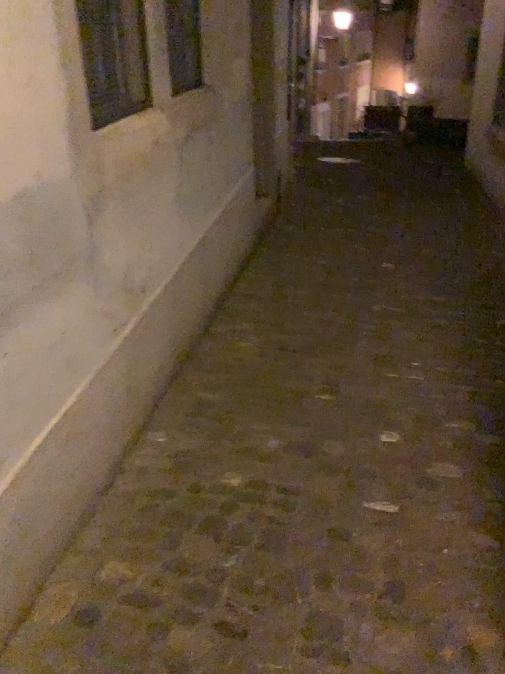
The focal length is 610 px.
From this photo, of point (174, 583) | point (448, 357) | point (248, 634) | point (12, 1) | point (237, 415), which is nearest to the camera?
point (12, 1)

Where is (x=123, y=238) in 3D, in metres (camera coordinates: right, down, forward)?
(-0.43, -0.33, 2.03)

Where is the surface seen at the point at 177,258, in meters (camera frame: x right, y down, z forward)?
(-0.33, -0.35, 2.65)

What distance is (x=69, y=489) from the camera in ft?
5.66

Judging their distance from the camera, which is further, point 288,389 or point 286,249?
point 286,249

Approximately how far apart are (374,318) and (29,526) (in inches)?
88.7

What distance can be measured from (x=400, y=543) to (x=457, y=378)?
1.10m

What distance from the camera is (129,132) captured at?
204 centimetres

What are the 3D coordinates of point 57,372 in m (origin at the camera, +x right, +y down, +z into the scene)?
(-0.52, 0.09, 1.62)

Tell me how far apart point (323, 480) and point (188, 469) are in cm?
46

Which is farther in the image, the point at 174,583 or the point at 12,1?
the point at 174,583

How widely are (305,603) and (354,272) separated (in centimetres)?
278

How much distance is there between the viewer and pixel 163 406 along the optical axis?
8.10 feet

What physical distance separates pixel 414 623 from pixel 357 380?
127 cm

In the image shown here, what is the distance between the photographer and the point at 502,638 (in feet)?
4.79

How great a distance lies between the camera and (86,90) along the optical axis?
1.74 meters

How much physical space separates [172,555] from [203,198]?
1.87 metres

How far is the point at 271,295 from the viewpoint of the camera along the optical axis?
366 cm

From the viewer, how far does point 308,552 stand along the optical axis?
5.72ft

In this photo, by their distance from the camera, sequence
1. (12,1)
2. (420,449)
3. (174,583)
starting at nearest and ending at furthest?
(12,1) → (174,583) → (420,449)

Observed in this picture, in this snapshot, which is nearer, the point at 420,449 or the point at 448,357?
the point at 420,449

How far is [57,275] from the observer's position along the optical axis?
1.58 m

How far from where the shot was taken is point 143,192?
2.20m
